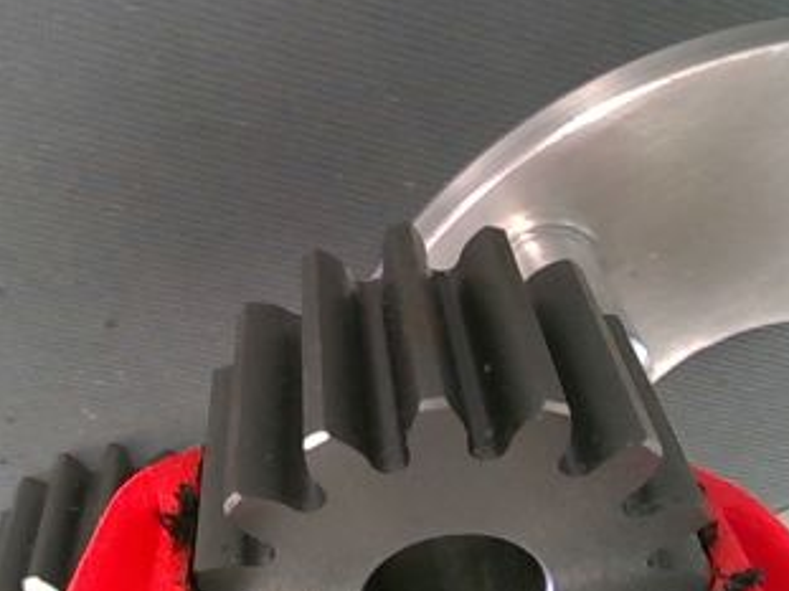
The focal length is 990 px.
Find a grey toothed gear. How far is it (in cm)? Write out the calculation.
Location: (455, 503)
Edge pixels: (204, 478), (691, 478)
Apparent size = 691 - 204 = 487 px
Physical size ≈ 3.8 cm
Distance = focal length * physical size / apparent size = 990 * 3.8 / 487 = 7.7 cm
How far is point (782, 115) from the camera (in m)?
0.120
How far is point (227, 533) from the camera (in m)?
0.077
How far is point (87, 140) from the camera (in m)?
0.126
